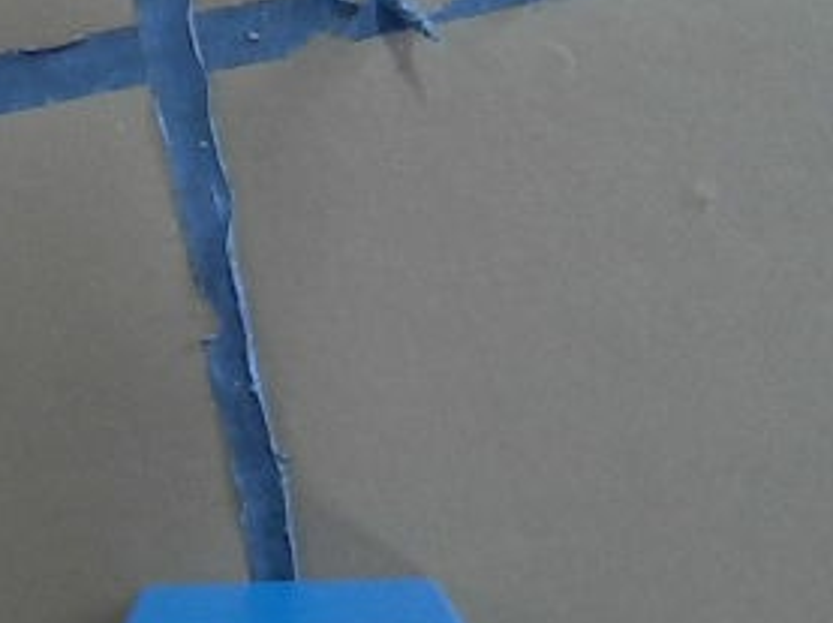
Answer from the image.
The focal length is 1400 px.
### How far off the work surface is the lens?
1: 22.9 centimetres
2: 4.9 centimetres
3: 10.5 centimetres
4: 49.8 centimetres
1: 22.9 centimetres

